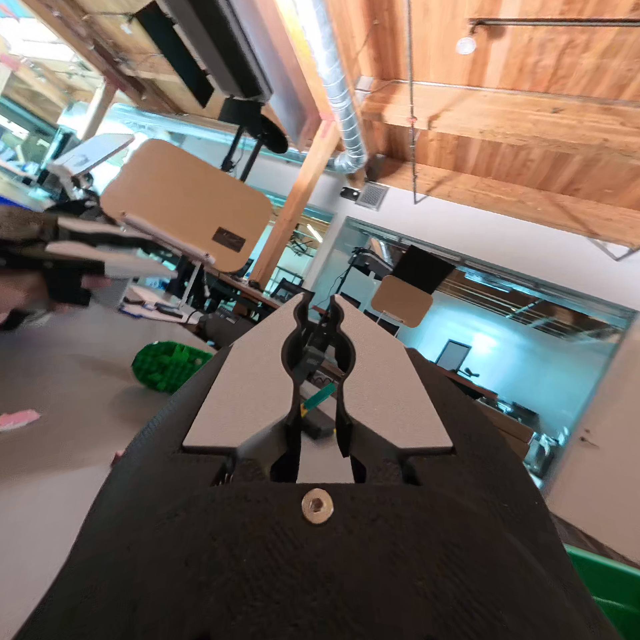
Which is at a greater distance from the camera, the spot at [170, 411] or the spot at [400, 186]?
spot at [400, 186]
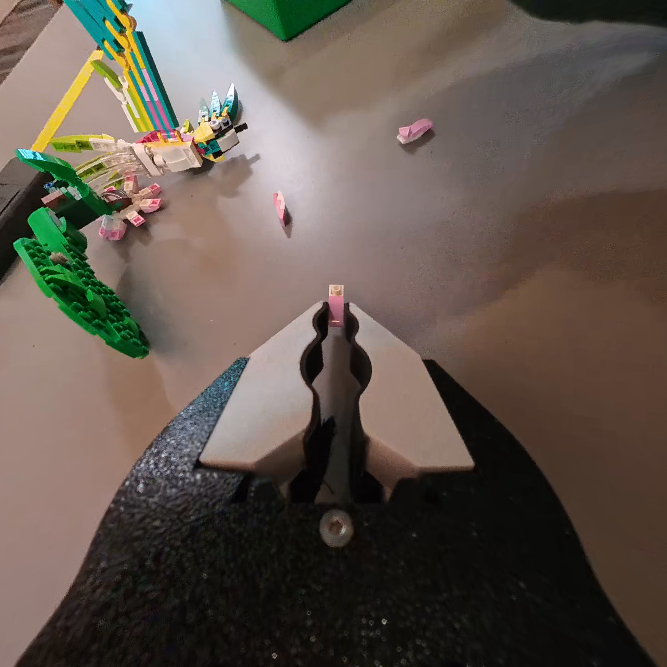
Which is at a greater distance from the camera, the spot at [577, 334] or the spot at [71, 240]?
spot at [71, 240]
